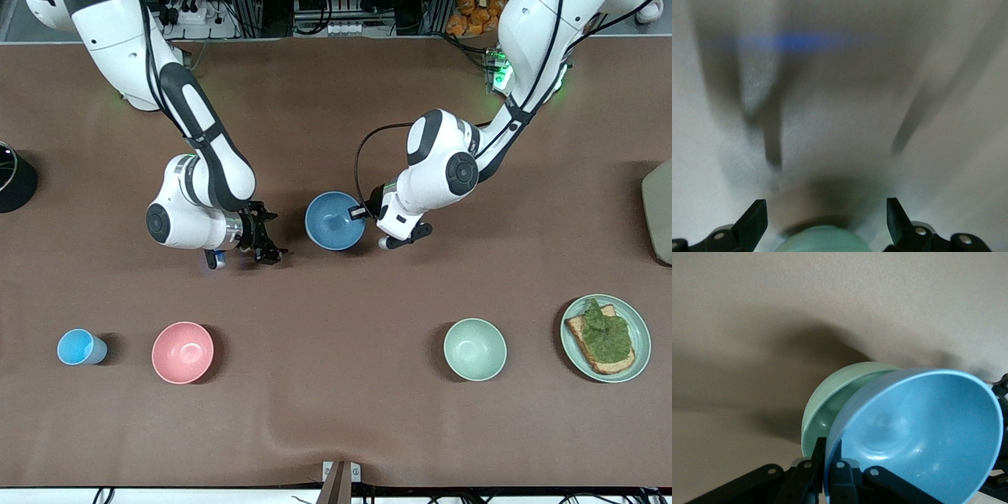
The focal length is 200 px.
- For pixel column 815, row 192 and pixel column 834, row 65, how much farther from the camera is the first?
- 3 inches
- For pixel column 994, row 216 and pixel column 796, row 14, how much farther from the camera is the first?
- 7 inches
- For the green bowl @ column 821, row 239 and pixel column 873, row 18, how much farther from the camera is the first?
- 4 inches
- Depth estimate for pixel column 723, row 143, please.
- 5 inches
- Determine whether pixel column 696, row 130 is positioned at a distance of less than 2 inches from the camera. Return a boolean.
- false
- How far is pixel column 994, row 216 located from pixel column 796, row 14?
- 13 inches
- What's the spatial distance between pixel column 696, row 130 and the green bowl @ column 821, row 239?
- 6 inches
